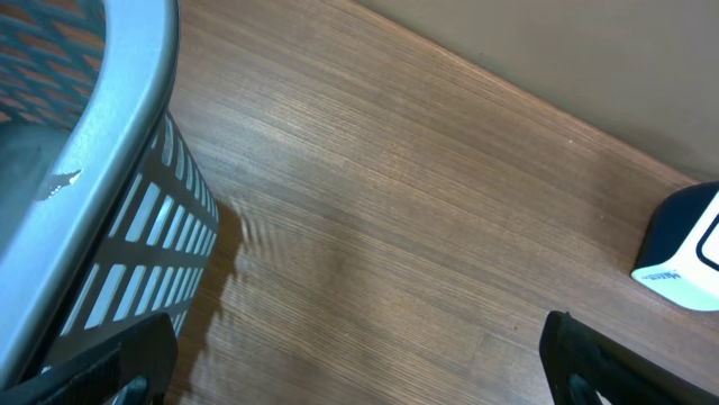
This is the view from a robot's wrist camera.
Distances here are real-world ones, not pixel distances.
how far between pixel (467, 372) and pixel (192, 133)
around 0.378 metres
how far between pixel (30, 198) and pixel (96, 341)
around 0.267 metres
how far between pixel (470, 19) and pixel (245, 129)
around 0.275 metres
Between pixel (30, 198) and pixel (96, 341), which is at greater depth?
pixel (30, 198)
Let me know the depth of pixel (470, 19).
around 0.399 metres
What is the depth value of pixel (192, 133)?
around 0.386 metres
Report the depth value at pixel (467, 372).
around 0.366 metres
